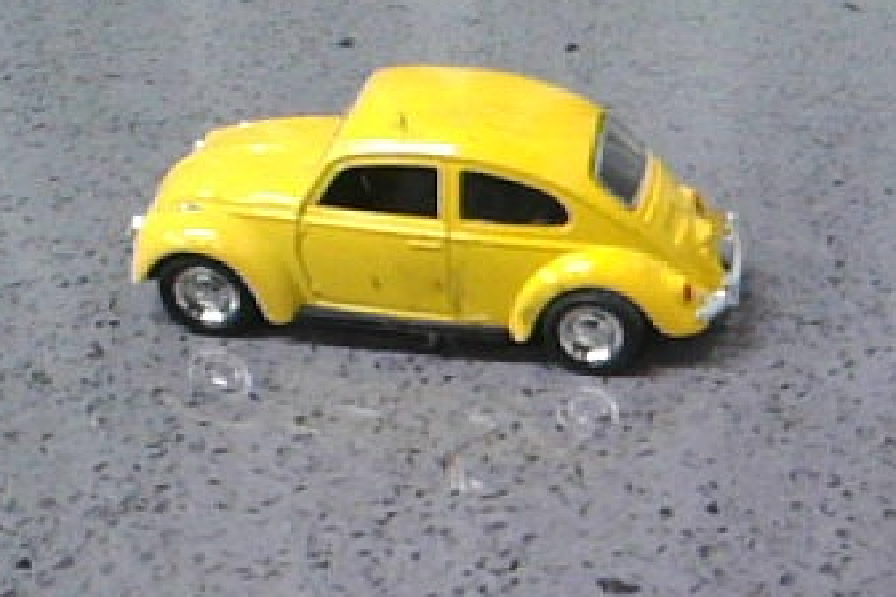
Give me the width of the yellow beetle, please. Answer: Best guess: 1.8 inches.
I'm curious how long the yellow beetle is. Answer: Best guess, 4.1 inches.
